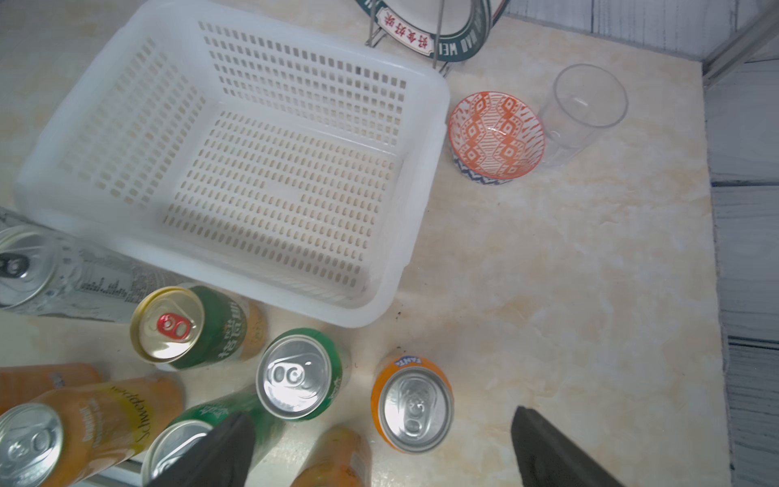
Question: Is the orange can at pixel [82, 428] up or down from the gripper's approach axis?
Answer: For pointing at the orange can at pixel [82, 428], the required vertical shift in the tool frame is down.

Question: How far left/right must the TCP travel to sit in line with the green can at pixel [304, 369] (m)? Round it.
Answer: Best guess: 0.06 m left.

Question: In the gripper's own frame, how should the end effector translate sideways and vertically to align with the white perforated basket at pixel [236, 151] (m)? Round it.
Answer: It's 0.20 m left and 0.04 m up in the gripper's frame.

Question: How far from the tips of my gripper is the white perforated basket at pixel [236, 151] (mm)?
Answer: Approximately 383 mm.

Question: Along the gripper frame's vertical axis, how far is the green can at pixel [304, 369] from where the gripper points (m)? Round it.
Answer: The gripper's vertical error to the green can at pixel [304, 369], expressed in its own frame, is 0.07 m down.

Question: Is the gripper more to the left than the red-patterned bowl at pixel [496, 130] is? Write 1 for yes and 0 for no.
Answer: 1

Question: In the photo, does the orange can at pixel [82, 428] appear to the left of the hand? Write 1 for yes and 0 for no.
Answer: 1

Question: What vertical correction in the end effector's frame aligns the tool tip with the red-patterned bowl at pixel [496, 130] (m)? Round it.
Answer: The up/down offset of the red-patterned bowl at pixel [496, 130] from the tool axis, in gripper coordinates, is 0.06 m up.

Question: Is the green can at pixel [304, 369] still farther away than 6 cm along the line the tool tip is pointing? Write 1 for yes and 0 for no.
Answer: 1

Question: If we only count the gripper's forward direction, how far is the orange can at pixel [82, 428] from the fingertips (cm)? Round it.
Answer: 6 cm in the pointing direction.

